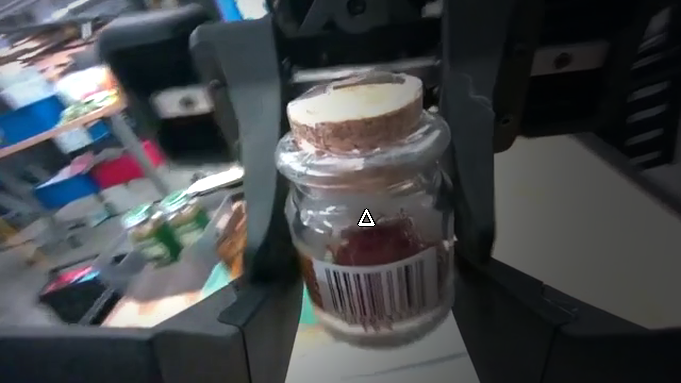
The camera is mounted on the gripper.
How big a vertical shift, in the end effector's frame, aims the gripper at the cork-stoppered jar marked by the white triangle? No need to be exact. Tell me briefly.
A correction of 1 inch up.
